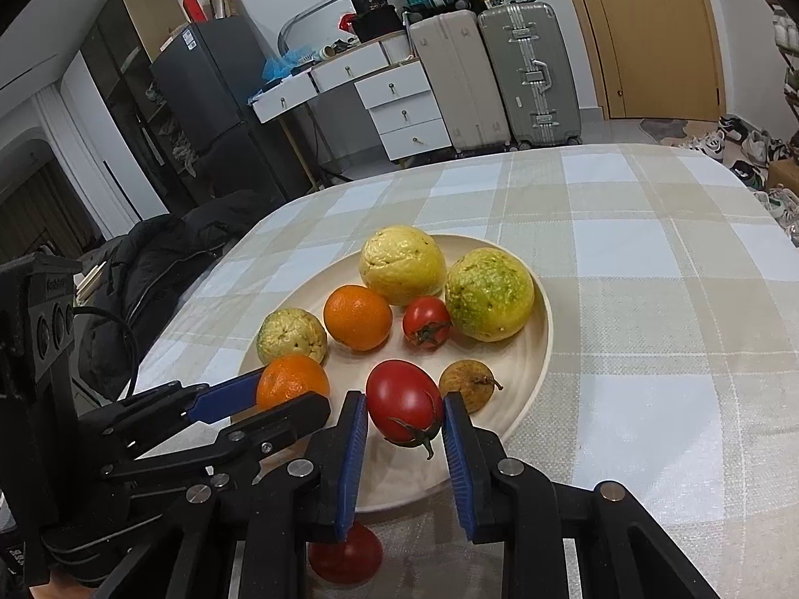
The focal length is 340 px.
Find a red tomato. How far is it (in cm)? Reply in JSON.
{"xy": [404, 409], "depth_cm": 11.0}
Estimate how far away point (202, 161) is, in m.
1.862
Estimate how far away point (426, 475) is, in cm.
14.4
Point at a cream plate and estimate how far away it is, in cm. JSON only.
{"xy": [543, 336], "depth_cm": 15.5}
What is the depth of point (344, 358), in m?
0.219
